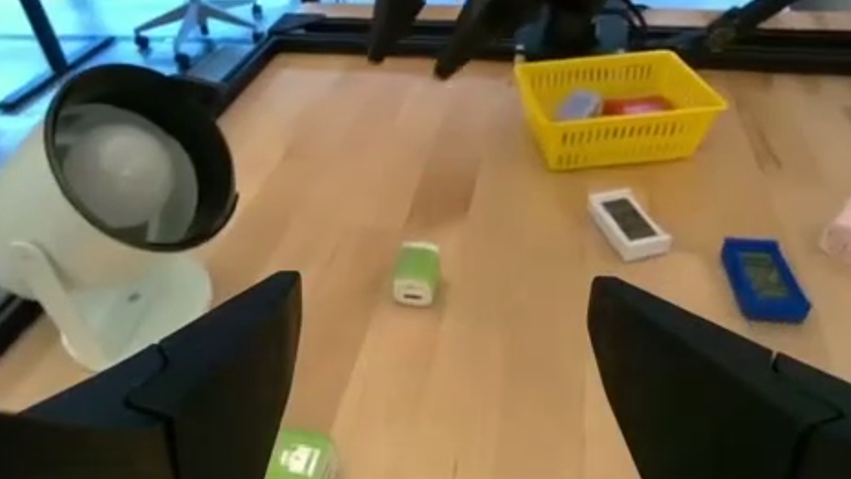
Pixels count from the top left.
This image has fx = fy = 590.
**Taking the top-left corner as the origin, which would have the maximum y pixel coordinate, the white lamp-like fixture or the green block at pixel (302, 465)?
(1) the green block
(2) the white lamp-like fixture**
(1) the green block

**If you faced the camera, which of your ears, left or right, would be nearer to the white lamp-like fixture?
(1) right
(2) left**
(1) right

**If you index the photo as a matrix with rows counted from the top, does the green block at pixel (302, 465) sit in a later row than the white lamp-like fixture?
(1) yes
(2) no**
(1) yes

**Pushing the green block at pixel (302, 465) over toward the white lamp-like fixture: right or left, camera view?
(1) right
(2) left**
(2) left

